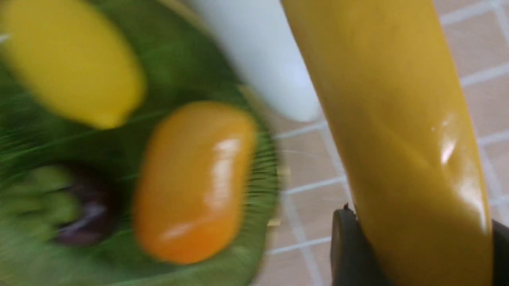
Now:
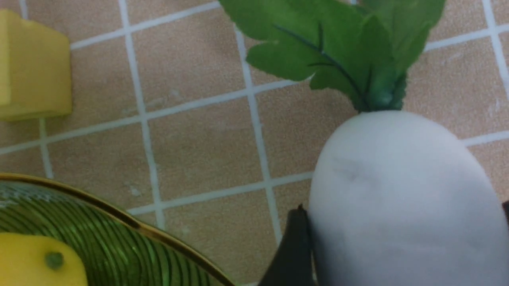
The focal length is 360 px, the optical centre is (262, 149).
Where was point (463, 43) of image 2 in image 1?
out of view
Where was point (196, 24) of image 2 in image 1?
out of view
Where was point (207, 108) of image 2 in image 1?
out of view
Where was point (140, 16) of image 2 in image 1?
out of view
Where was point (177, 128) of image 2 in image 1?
out of view
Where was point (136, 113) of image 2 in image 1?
out of view
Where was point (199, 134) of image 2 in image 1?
out of view
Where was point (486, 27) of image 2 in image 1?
out of view
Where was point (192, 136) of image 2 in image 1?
out of view
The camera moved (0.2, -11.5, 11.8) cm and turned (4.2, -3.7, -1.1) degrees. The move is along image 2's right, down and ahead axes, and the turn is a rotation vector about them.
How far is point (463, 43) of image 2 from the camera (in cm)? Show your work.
Same point in image 1: out of view, so can't triangulate
Depth ≈ 14.8 cm
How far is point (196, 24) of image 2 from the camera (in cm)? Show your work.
Same point in image 1: out of view, so can't triangulate
Depth ≈ 16.6 cm
